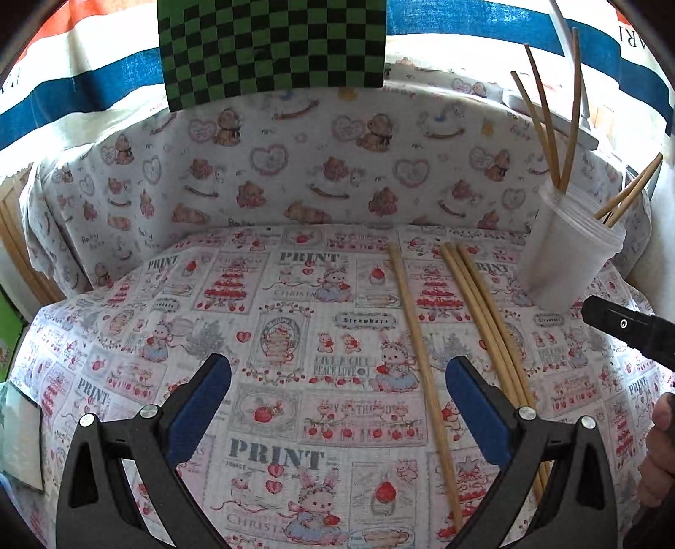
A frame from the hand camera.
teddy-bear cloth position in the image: <295, 169>
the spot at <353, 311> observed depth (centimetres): 19.1
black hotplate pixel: Not found.
